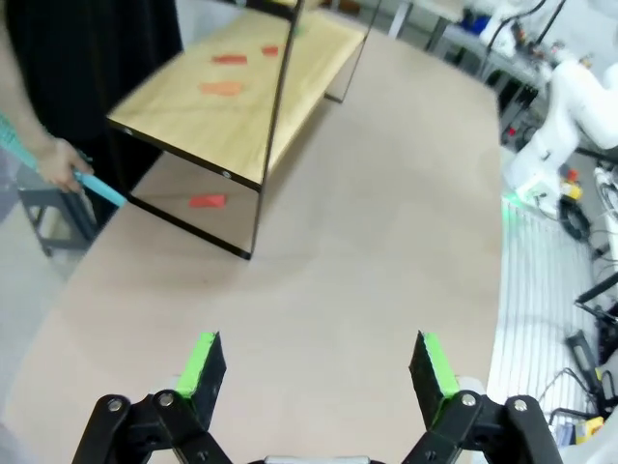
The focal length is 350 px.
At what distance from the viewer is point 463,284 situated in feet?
1.729

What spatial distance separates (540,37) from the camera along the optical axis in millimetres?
1655

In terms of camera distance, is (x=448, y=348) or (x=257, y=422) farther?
(x=448, y=348)

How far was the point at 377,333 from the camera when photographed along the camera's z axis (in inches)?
17.89

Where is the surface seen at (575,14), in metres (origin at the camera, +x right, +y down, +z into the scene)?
(2.207, -1.876, 1.887)

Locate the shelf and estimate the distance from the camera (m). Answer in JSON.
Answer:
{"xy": [232, 97], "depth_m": 0.382}

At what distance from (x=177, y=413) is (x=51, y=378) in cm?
38.5

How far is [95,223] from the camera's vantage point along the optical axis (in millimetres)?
1161

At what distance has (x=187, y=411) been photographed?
0.089 meters

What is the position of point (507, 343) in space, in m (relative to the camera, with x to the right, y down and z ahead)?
(0.417, 0.228, 0.653)

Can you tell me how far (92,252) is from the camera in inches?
16.27

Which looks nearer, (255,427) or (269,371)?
(255,427)

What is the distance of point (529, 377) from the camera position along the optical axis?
0.619 m

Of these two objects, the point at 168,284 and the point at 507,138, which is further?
the point at 507,138

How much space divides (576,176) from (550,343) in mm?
566

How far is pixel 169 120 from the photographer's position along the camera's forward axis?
344mm

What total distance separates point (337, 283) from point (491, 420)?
15.46 inches

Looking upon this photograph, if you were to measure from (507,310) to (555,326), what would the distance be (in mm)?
174
